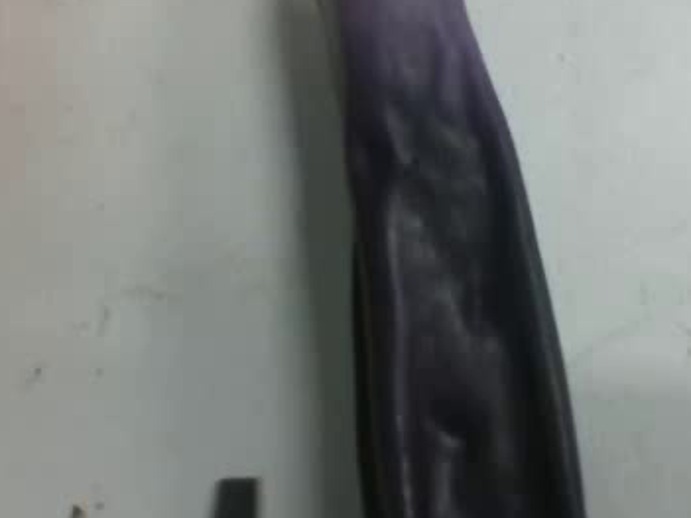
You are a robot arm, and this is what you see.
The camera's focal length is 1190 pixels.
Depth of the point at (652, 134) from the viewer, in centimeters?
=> about 23.9 centimeters
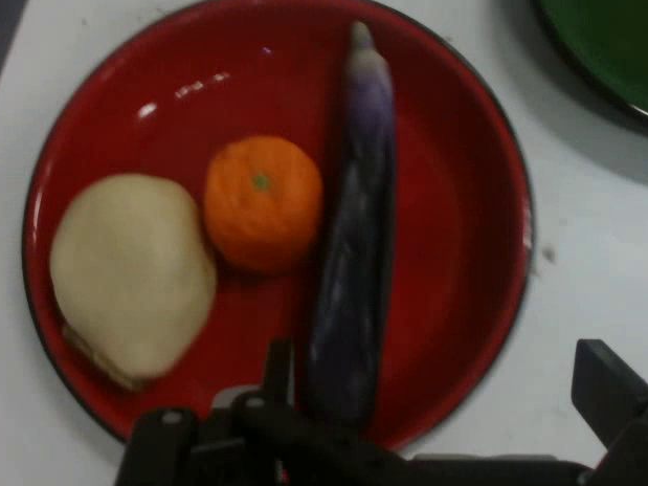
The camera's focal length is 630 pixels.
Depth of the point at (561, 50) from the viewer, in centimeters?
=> about 33.9 centimeters
